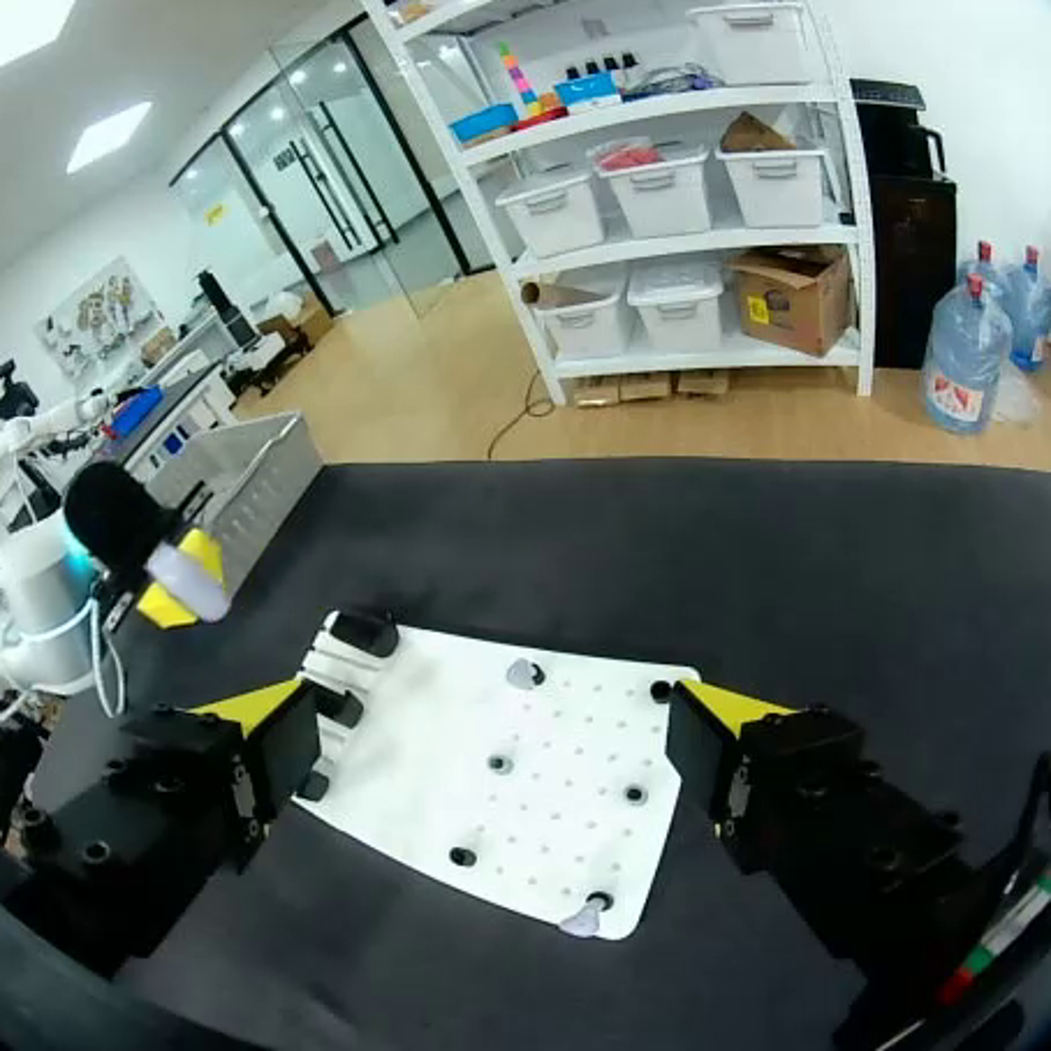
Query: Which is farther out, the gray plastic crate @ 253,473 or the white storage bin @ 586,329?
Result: the white storage bin
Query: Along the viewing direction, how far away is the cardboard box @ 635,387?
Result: 169.7 cm
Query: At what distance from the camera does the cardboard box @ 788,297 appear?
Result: 119.6 cm
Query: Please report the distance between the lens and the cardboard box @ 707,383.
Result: 156.7 cm
